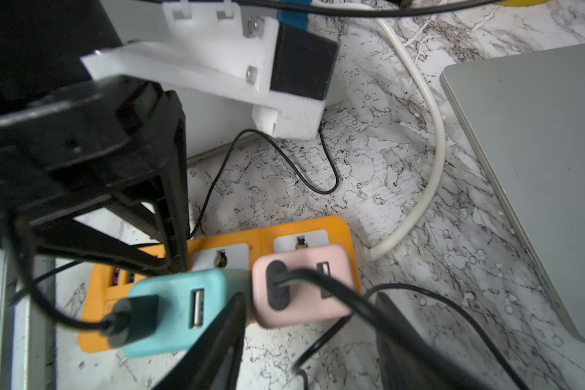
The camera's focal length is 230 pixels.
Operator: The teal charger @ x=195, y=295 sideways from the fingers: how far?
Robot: 4.6 cm left
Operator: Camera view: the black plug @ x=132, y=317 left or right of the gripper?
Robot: left
